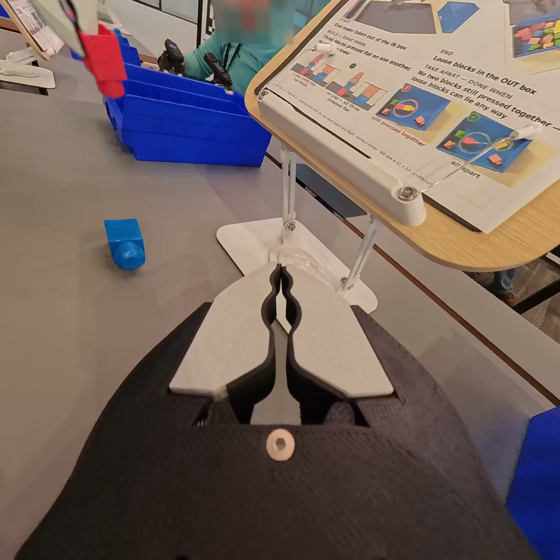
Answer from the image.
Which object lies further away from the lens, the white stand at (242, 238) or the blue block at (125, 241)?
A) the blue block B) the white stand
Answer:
B)
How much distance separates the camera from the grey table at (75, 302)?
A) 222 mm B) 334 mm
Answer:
A)
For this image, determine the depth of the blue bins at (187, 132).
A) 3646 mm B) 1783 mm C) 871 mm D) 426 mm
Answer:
D)
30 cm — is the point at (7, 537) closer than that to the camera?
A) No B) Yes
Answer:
B)
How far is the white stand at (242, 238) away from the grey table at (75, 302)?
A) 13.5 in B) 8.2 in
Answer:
B)
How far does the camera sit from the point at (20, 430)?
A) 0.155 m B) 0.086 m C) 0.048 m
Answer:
A)
